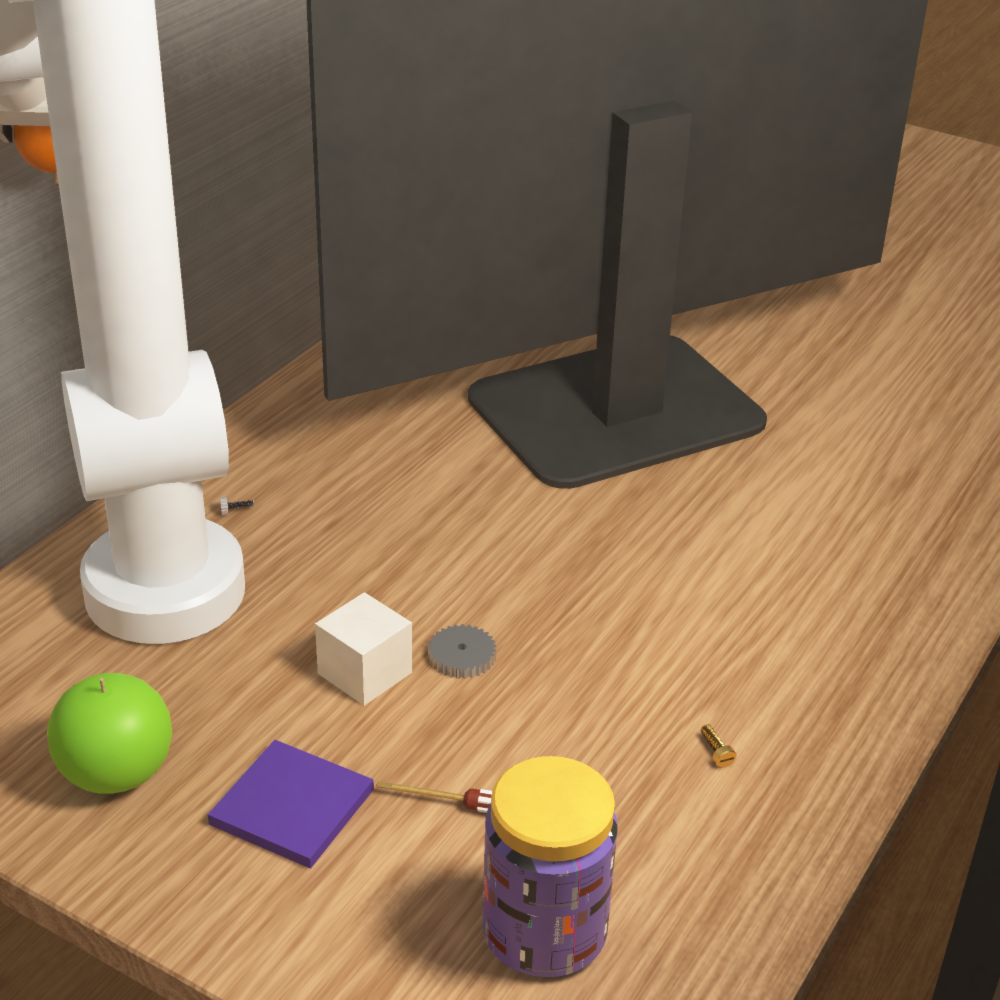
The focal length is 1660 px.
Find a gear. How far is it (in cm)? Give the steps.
Position in the image: (462, 651)
Opposite edges: (428, 651), (495, 651)
Apparent size = 495 - 428 = 67 px
Physical size ≈ 4.7 cm
Depth = focal length · physical size / apparent size = 1660 · 4.7 / 67 = 116.4 cm
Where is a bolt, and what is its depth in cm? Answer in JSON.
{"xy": [233, 505], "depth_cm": 129.3}
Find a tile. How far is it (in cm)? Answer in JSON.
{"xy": [291, 803], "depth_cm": 104.0}
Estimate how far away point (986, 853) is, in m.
0.559
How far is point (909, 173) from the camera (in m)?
1.828
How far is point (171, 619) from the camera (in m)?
1.156
